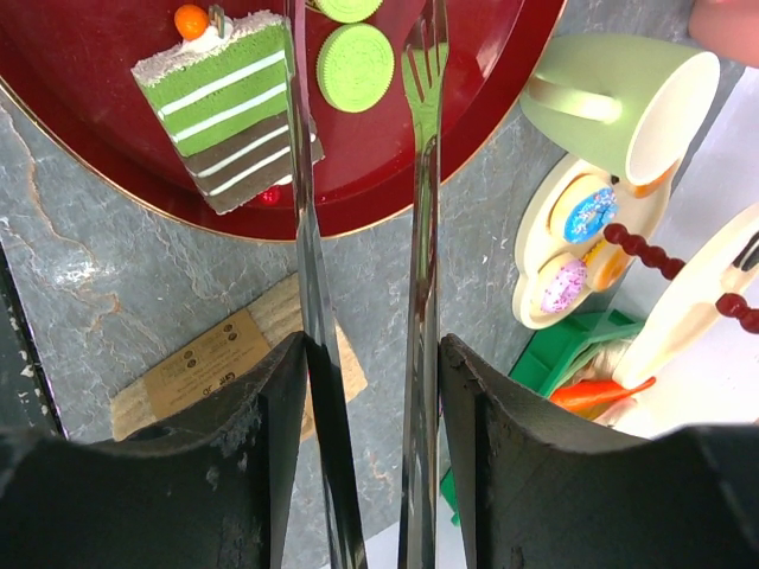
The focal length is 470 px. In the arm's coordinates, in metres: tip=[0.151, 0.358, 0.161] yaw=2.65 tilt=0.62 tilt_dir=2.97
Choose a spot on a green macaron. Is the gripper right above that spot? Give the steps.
Green macaron: pixel (357, 59)
Going straight down, the gripper lands at: (231, 193)
Error right in the picture ≈ 0.084 m
Error up in the picture ≈ 0.045 m
Picture right, in the arm's axes = (cos(yaw), sin(yaw)) = (cos(2.65), sin(2.65)) = (-0.882, 0.472)
Picture up, in the arm's axes = (-sin(yaw), cos(yaw)) = (-0.472, -0.882)
Move = error right · picture right + error up · picture up = 0.084 · (-0.882, 0.472) + 0.045 · (-0.472, -0.882) = (-0.095, 0.000) m
New position = tip + move = (0.151, 0.358) + (-0.095, 0.000) = (0.056, 0.358) m
Distance to move = √((-0.095)² + 0.000²) = 0.095 m
Lined up (within 0.02 m)? 0.095 ≥ 0.02, so no
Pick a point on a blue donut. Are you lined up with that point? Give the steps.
Blue donut: pixel (597, 210)
Going straight down, the gripper lands at: (231, 193)
Error right in the picture ≈ 0.335 m
Error up in the picture ≈ -0.120 m
Picture right, in the arm's axes = (cos(yaw), sin(yaw)) = (cos(2.65), sin(2.65)) = (-0.882, 0.472)
Picture up, in the arm's axes = (-sin(yaw), cos(yaw)) = (-0.472, -0.882)
Move = error right · picture right + error up · picture up = 0.335 · (-0.882, 0.472) + (-0.120) · (-0.472, -0.882) = (-0.239, 0.264) m
New position = tip + move = (0.151, 0.358) + (-0.239, 0.264) = (-0.088, 0.622) m
Distance to move = √((-0.239)² + 0.264²) = 0.356 m
Lined up (within 0.02 m)? 0.356 ≥ 0.02, so no
